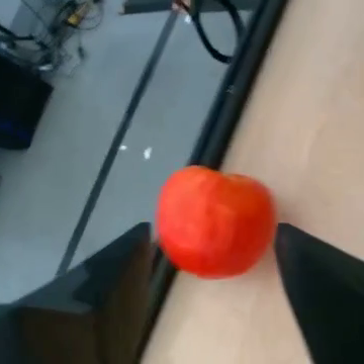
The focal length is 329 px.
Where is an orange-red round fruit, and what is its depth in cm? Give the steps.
Position in the image: (213, 220)
Endpoints: (201, 277), (225, 174)
Span in the image = √((225 - 201)² + (277 - 174)²) = 106 px
True span ≈ 6.0 cm
Depth = focal length × true span / span in the image = 329 × 6.0 / 106 = 18.6 cm
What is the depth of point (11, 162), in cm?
204.9
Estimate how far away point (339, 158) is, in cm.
21.2
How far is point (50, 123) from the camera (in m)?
1.94
